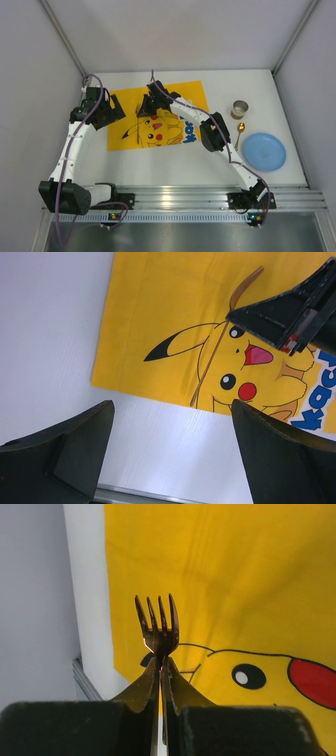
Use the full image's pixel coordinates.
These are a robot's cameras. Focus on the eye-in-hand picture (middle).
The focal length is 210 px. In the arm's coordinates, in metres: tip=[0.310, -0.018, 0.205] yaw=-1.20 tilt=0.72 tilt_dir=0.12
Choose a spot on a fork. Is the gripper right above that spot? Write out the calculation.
Fork: at (210, 360)
Where the gripper would land: (149, 370)
Error right in the image ≈ 0.102 m
Error up in the image ≈ 0.014 m
Image right, in the arm's axes = (cos(yaw), sin(yaw)) = (cos(-1.20), sin(-1.20)) = (0.362, -0.932)
Image up, in the arm's axes = (-sin(yaw), cos(yaw)) = (0.932, 0.362)
Move = error right · image right + error up · image up = 0.102 · (0.362, -0.932) + 0.014 · (0.932, 0.362) = (0.050, -0.090) m
Target = tip + move = (0.310, -0.018) + (0.050, -0.090) = (0.360, -0.108) m
Distance to move = √(0.050² + (-0.090)²) = 0.103 m
Lined up (within 0.02 m)? 0.103 ≥ 0.02, so no
